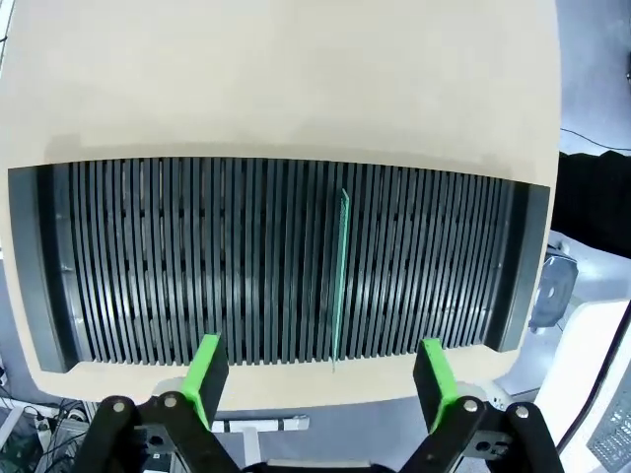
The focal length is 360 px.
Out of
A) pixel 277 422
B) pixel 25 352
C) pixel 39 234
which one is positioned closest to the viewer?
pixel 39 234

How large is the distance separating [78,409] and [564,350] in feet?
5.655

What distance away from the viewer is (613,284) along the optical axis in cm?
171.6

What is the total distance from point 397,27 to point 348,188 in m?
0.162

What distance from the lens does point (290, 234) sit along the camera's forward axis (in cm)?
28.0

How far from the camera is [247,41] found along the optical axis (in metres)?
0.253

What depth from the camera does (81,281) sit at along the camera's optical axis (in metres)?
0.251

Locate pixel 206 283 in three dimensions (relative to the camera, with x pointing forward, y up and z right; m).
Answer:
(0.273, -0.029, -0.087)

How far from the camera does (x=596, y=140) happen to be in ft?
4.579

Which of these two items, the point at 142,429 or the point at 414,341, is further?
the point at 414,341

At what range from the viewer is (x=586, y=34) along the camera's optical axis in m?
1.227

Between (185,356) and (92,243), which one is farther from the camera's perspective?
(185,356)

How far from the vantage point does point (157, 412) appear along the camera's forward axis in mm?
88

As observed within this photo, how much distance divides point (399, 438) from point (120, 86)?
1855mm

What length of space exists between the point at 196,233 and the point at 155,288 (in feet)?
0.195

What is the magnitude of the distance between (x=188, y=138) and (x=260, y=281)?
5.19 inches

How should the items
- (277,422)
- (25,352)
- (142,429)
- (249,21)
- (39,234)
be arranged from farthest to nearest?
(277,422) > (25,352) > (249,21) > (39,234) > (142,429)

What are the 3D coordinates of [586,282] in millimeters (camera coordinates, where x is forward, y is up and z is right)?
(1618, -207, 1579)

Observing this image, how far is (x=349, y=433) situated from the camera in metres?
1.513

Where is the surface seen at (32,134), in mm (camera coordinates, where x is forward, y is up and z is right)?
(227, 99, -250)

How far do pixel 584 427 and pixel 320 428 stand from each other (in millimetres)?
1166

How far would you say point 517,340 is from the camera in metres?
0.332
